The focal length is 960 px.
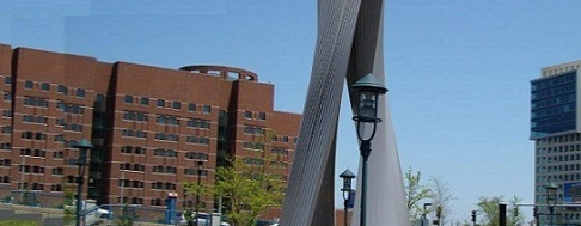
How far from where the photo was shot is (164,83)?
61600 mm

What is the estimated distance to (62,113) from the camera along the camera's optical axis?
454 inches

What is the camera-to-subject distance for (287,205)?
27.3 m

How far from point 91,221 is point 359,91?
1169 centimetres

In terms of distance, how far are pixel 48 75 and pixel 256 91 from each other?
2347 inches

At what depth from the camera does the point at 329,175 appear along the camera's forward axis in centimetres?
2815

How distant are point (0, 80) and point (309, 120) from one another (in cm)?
968

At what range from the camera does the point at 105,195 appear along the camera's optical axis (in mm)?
43117

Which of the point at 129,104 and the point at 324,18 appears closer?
the point at 324,18

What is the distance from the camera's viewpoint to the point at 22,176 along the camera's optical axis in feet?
45.6

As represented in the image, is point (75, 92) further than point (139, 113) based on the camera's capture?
No

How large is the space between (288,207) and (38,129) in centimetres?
1408

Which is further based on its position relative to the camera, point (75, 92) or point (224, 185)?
point (224, 185)

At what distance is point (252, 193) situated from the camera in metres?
27.6

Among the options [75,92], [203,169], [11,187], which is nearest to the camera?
[75,92]

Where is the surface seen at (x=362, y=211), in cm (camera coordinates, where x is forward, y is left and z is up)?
(972, -74, -100)

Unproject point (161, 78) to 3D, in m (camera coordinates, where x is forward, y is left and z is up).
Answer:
(60.20, 8.02, 2.16)

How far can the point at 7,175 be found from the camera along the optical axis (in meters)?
20.5

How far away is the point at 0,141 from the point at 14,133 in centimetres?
667

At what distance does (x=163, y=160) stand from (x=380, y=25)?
111 feet

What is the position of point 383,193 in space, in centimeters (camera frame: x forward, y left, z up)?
(2824, -275, -237)

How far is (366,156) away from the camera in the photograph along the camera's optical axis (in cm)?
999

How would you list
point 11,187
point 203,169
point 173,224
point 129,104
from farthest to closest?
point 203,169, point 129,104, point 173,224, point 11,187
